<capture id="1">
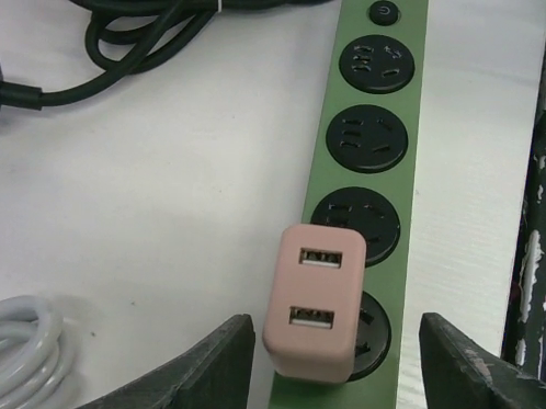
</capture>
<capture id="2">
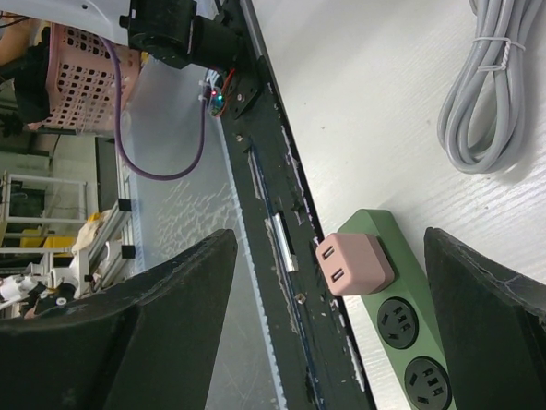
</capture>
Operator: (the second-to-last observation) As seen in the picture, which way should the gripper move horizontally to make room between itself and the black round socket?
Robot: left
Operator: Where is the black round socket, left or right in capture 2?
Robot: right
